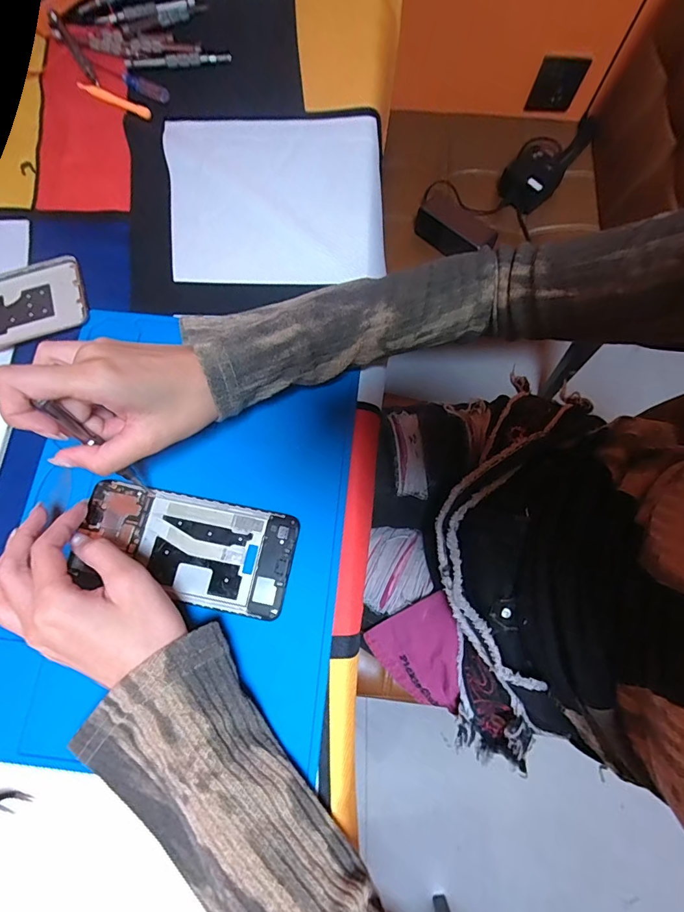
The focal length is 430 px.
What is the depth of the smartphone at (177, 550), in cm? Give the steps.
Edges: (82, 525), (290, 570)
True size parallel to the image plane ≈ 14.9 cm
Size in pixels = √((290 - 82)² + (570 - 525)²) = 213 px
Depth = focal length × true size / size in pixels = 430 × 14.9 / 213 = 30.1 cm
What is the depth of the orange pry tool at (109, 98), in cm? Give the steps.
Edges: (76, 84), (151, 116)
True size parallel to the image plane ≈ 7.8 cm
Size in pixels = √((151 - 76)² + (116 - 84)²) = 82 px
Depth = focal length × true size / size in pixels = 430 × 7.8 / 82 = 40.9 cm
